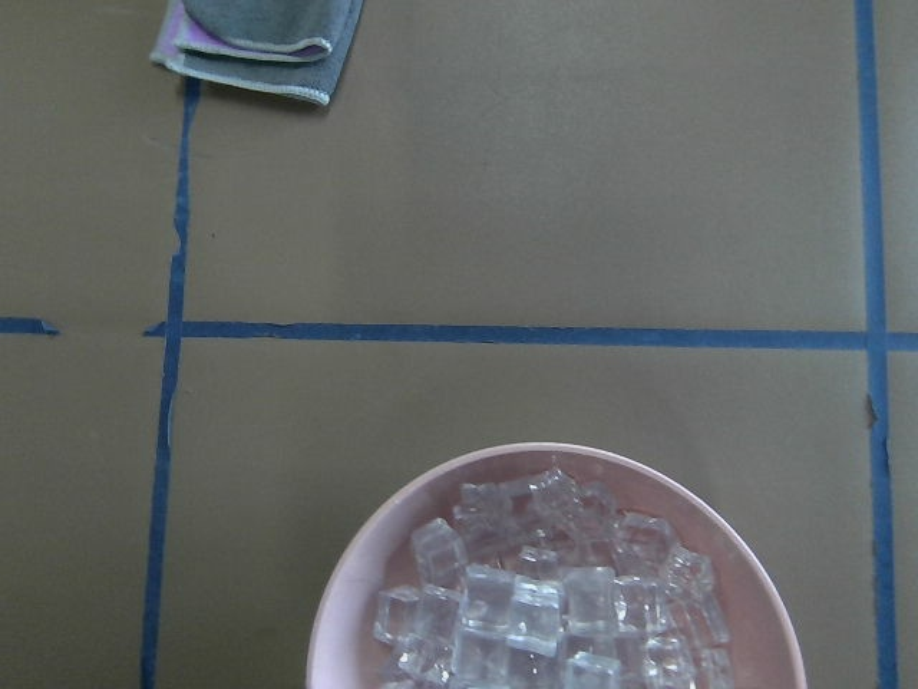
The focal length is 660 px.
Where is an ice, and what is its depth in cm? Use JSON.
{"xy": [396, 603], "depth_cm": 32.6}
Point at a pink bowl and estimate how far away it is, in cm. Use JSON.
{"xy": [346, 659], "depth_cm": 31.0}
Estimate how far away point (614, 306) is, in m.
0.38
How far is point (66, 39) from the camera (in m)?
0.43
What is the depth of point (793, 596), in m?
0.35
